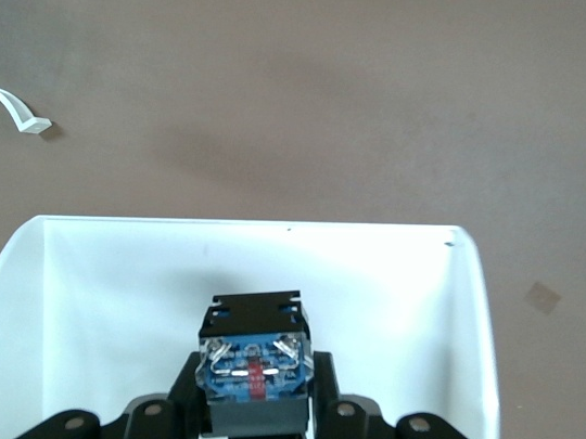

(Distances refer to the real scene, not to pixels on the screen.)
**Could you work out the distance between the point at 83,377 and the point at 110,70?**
Best guess: 35.2 centimeters.

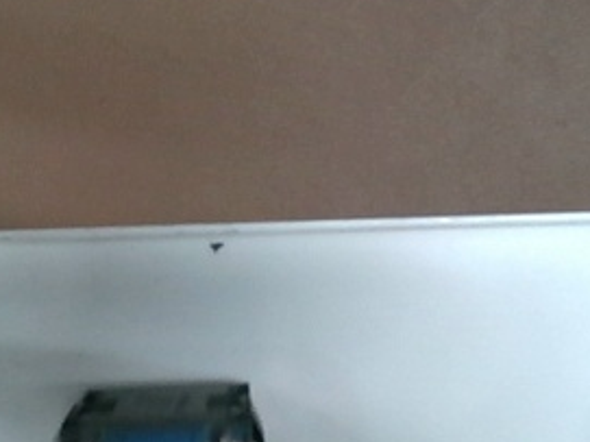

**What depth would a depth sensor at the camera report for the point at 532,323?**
That's 17.0 centimeters.

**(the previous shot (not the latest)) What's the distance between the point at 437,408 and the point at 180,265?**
Just about 17.5 centimeters.

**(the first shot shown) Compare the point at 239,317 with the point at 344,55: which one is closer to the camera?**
The point at 239,317 is closest.

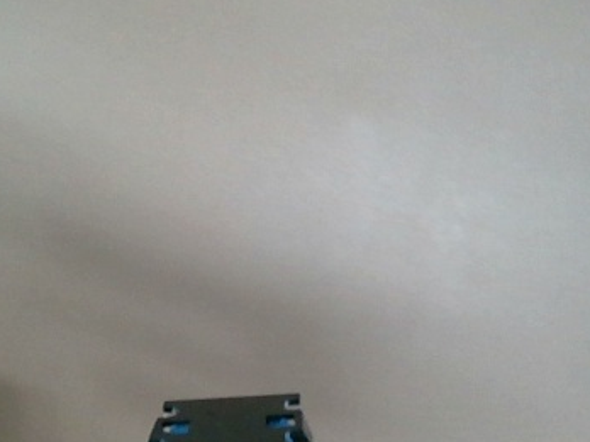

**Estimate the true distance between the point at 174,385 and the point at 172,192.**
13.6 centimeters or so.

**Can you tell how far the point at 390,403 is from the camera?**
The camera is 44.6 centimeters from the point at 390,403.

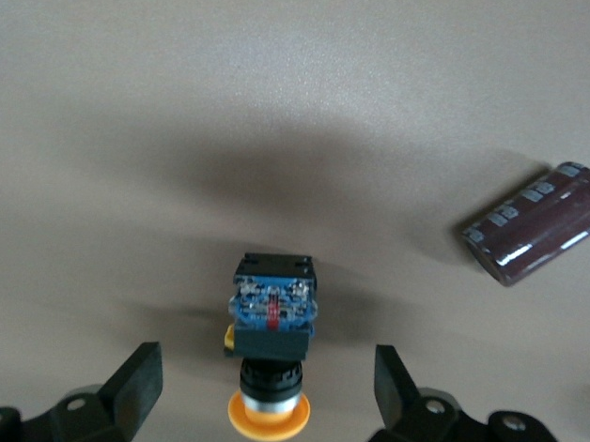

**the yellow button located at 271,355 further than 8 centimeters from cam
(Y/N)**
Y

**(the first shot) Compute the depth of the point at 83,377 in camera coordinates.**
That's 27.0 centimeters.

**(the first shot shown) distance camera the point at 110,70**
It's roughly 47.9 centimeters from the lens.

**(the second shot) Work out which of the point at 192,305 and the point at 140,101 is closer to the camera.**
The point at 192,305 is closer to the camera.

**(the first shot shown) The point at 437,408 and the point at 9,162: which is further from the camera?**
the point at 9,162

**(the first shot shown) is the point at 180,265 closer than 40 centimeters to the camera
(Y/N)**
Y

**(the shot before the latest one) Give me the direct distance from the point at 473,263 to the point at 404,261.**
Looks like 4.6 centimeters.

